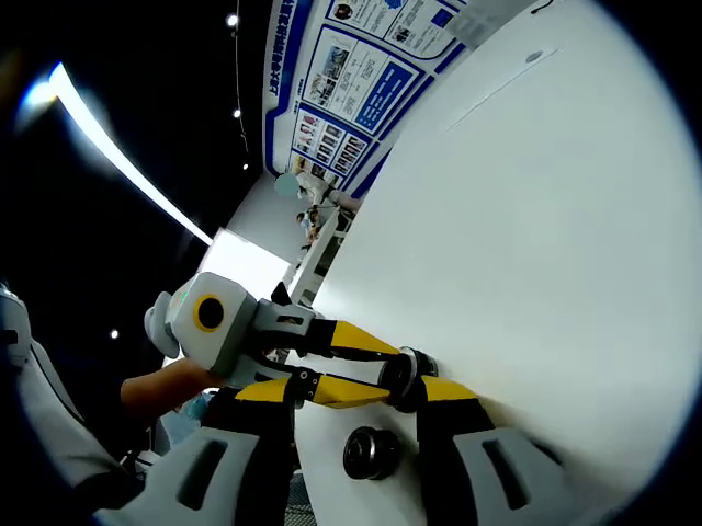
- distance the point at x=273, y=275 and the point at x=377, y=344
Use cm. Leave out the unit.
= 421
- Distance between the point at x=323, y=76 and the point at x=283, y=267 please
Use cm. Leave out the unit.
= 325
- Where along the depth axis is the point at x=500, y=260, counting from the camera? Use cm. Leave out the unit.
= 13
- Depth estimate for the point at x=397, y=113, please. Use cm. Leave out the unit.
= 202
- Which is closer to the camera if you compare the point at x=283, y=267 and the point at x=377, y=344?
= point at x=377, y=344
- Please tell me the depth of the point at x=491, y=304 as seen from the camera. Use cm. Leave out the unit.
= 12
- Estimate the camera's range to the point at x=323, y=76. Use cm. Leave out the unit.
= 179
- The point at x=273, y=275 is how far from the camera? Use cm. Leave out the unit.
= 408
